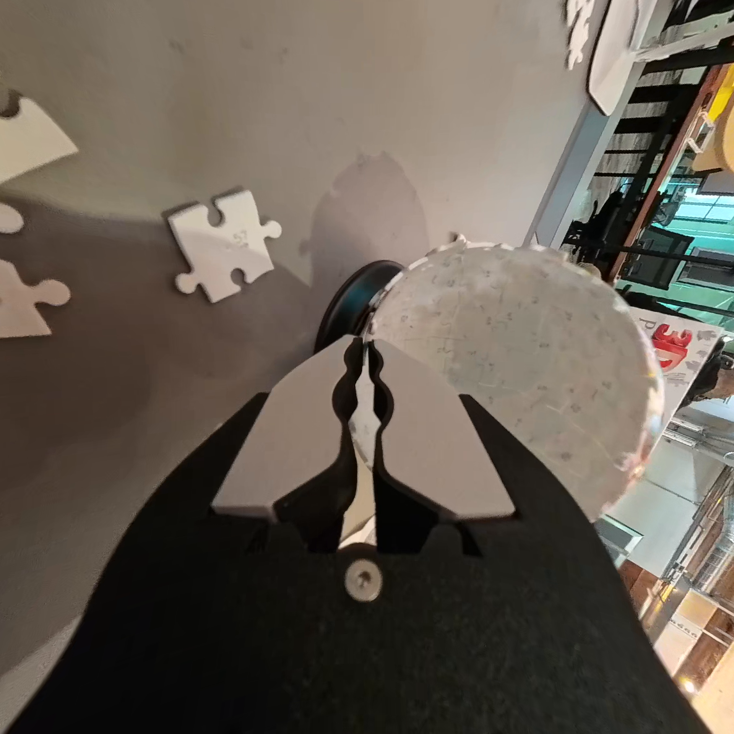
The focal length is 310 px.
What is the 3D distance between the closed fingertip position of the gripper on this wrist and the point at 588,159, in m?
0.455

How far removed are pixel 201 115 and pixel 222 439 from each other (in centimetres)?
8.8

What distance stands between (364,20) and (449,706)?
17.8 cm

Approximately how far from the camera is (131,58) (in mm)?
71

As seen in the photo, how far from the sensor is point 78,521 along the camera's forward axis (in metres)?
0.100

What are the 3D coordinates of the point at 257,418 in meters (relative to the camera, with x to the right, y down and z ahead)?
(-0.030, 0.014, 0.085)

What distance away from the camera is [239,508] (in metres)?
0.063

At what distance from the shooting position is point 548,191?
32.6cm

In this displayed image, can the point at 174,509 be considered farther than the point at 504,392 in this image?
No

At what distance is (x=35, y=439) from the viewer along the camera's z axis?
0.275 ft

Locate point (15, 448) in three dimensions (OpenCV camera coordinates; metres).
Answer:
(-0.093, 0.022, 0.081)

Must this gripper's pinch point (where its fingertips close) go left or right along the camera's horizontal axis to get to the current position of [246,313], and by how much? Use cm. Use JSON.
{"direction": "left", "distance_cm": 4.6}

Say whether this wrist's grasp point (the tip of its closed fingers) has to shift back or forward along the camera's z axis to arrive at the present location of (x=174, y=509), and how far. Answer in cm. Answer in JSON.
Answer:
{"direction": "back", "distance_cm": 8.0}

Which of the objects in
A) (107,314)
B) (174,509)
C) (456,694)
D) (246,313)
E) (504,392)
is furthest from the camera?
(504,392)

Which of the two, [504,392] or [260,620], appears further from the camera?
[504,392]

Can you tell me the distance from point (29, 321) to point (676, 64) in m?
1.038

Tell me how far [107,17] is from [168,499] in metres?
0.103

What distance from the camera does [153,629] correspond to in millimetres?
44

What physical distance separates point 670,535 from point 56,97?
738.5cm

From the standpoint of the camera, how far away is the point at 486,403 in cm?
14.8

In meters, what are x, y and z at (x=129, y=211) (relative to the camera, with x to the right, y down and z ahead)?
(-0.062, -0.041, 0.080)

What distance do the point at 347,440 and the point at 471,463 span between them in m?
0.031

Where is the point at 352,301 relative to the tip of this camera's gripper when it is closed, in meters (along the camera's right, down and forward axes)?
(-0.007, -0.022, 0.011)

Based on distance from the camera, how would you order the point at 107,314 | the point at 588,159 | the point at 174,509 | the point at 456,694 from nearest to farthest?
the point at 456,694 < the point at 174,509 < the point at 107,314 < the point at 588,159

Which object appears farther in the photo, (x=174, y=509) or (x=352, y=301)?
(x=352, y=301)

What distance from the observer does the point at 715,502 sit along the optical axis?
13.813ft

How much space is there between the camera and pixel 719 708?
10.995 feet
